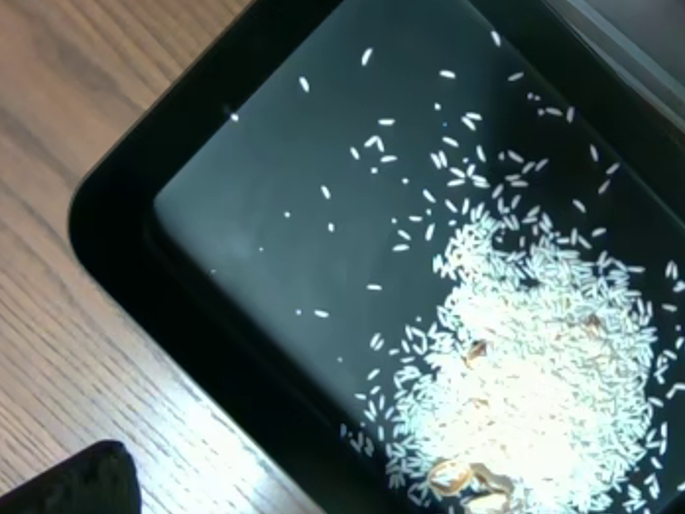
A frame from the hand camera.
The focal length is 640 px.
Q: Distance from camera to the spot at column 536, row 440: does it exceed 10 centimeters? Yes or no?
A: yes
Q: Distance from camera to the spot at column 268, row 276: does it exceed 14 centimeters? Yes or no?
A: yes
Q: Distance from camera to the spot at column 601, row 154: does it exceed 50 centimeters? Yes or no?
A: no
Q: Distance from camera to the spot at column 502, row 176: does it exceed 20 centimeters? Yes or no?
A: yes
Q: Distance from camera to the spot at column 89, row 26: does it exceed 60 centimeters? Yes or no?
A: no
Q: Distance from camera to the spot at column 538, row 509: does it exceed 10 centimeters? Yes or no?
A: yes
